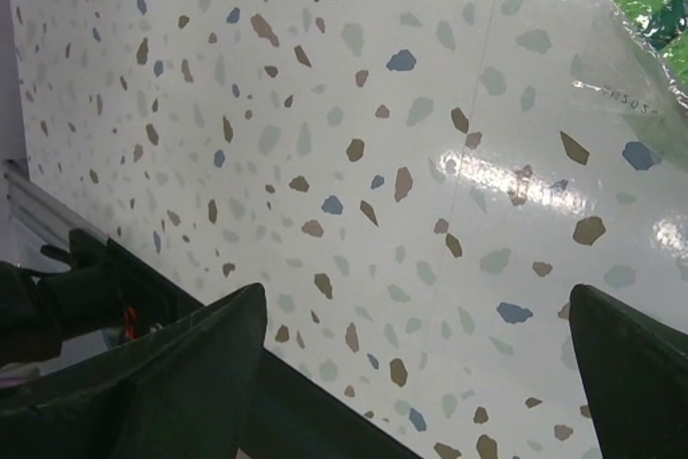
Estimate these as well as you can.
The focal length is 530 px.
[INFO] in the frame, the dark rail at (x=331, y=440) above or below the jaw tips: below
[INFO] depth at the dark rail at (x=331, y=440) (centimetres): 38
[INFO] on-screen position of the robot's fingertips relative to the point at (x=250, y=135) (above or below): below
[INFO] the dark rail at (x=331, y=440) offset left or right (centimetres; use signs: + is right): -6
